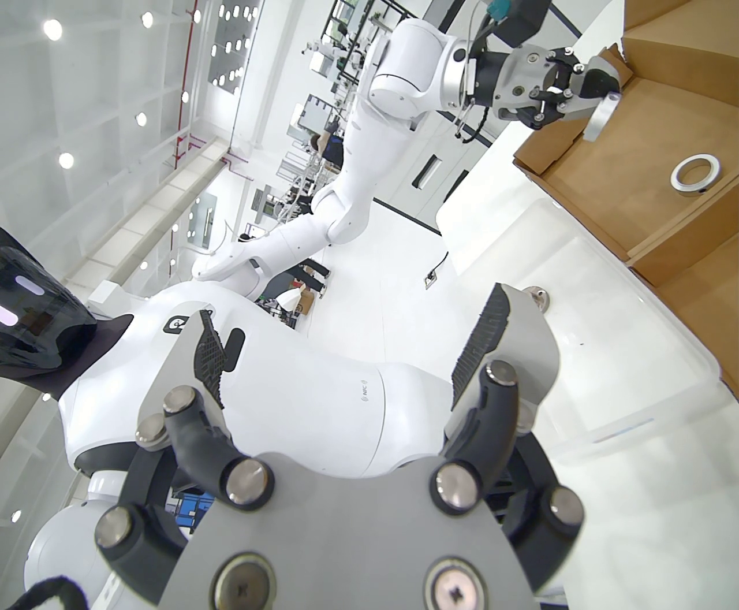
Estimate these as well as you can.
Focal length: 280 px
Q1. How far away does the point at [202, 438] sit from the point where this was shot?
A1. 66 millimetres.

Q2. Work out how much farther the point at [344, 319] lies from the camera than the point at [197, 432] does.
A2. 3808 millimetres.

Q3. Is the point at [252, 200] farther from the camera than the point at [306, 410], or is it the other way around?
A3. The point at [252, 200].

Q4. The point at [589, 180] or the point at [69, 32]: which one is farther away from the camera?
A4. The point at [69, 32].

Q5. How distant is the point at [69, 32] from the point at [344, 319]?
A5. 4637 millimetres.

Q6. Let me check the distance from the point at [197, 432] to the point at [202, 438].
A6. 5 millimetres.

